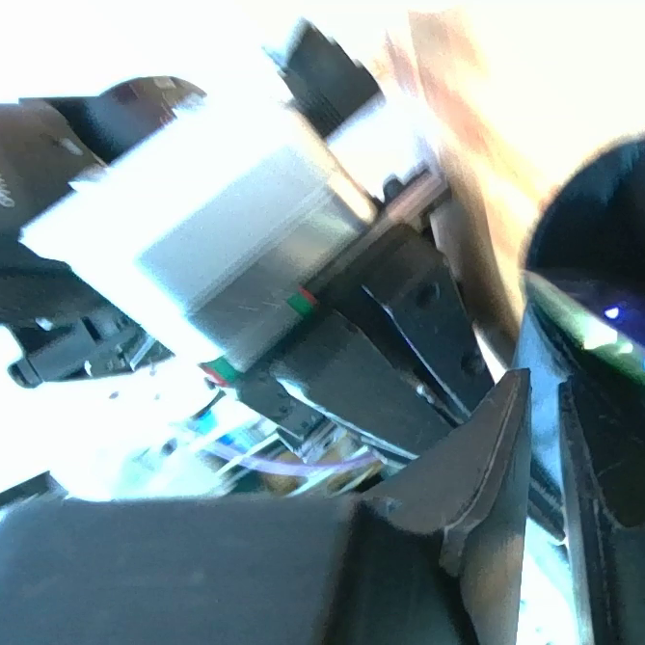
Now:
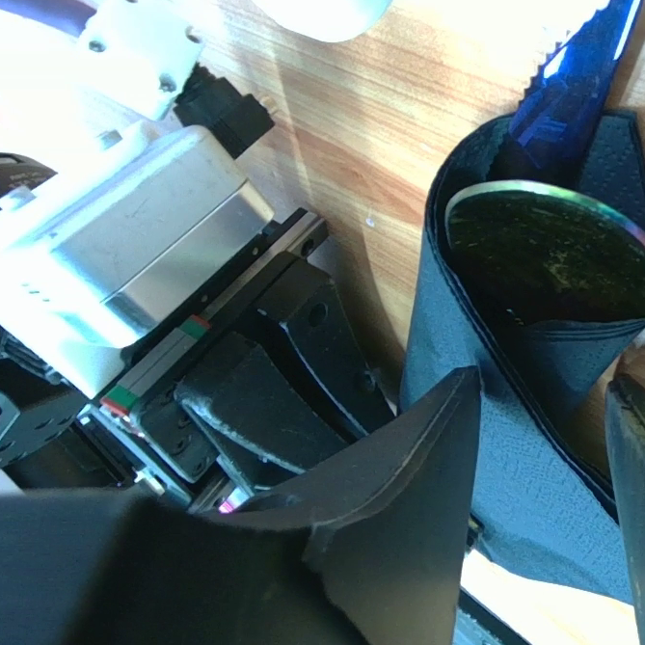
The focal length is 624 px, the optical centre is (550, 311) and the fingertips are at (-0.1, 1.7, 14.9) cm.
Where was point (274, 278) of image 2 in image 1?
[382, 255]
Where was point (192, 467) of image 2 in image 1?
[297, 424]
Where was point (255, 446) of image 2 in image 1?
[352, 425]
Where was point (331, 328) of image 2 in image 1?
[440, 308]
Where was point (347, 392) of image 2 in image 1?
[454, 373]
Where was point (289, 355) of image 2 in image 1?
[395, 338]
